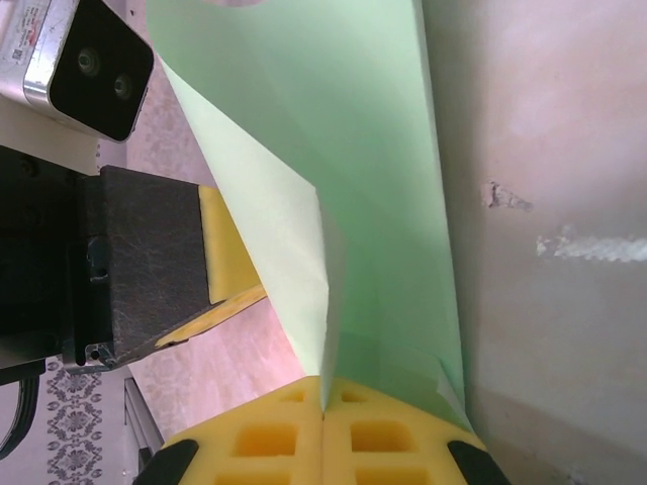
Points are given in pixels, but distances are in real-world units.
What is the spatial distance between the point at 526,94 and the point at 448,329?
0.162 feet

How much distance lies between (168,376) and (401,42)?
1.113 ft

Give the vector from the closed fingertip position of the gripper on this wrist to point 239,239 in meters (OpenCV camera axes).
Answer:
(-0.025, -0.037, 0.020)

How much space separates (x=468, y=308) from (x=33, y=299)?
0.381 ft

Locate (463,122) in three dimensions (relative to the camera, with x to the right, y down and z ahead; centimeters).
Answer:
(3.0, -2.7, 8.7)

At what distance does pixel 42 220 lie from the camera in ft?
0.37

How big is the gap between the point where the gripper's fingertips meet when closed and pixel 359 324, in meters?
0.02

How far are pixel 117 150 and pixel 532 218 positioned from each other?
0.64 meters

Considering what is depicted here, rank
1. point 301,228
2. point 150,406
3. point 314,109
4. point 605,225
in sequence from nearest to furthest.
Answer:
1. point 605,225
2. point 301,228
3. point 314,109
4. point 150,406

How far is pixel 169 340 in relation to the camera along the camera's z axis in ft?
0.41

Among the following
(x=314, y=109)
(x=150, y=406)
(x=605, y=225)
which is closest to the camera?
(x=605, y=225)

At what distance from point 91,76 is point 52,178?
0.04m

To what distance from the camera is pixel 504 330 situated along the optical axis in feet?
0.26

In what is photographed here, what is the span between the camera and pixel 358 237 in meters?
0.10

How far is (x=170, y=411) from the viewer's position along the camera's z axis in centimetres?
33.9

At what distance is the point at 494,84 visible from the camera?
0.08m

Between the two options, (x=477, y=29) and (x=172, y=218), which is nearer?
(x=477, y=29)

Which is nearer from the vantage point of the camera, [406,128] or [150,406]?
[406,128]

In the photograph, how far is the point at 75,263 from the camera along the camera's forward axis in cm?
12.0

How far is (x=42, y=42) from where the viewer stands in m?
0.12

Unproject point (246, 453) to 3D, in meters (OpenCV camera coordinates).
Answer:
(-0.014, 0.037, 0.070)

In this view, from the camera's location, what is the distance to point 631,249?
2.39 inches

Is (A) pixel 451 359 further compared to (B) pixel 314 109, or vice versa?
(B) pixel 314 109

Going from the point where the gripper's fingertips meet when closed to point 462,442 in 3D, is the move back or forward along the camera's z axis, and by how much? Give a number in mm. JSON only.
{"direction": "back", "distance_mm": 31}

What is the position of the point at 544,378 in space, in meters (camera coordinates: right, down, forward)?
(0.040, 0.024, 0.072)

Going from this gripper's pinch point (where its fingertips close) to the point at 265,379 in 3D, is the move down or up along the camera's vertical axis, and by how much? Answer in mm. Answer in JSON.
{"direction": "down", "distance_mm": 23}

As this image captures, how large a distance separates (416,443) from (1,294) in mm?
108
